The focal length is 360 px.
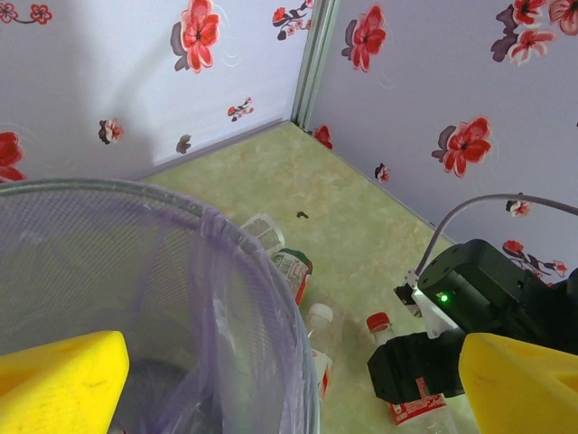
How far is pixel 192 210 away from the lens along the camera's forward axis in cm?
23.5

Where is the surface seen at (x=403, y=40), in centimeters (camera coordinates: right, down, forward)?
(20.5, -31.7, 63.3)

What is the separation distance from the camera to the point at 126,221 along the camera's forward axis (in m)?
0.247

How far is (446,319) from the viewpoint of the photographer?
1.153 ft

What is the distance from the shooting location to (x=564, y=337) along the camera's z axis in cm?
24.9

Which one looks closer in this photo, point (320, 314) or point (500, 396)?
point (500, 396)

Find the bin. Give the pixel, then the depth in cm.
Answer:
(227, 299), 24.0 cm

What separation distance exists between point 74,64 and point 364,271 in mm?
506

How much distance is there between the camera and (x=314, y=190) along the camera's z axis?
687mm

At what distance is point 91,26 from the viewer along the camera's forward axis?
1.444ft

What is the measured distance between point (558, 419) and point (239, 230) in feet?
0.602

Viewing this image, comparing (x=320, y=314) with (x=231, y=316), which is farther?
(x=320, y=314)

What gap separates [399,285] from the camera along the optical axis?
1.872 ft

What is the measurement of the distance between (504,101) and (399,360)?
0.450 m

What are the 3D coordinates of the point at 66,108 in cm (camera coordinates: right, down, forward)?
(-30.3, -14.8, 47.9)

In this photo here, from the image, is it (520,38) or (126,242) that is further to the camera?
(520,38)

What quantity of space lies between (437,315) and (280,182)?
40.2 centimetres

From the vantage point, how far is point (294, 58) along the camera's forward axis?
2.440ft
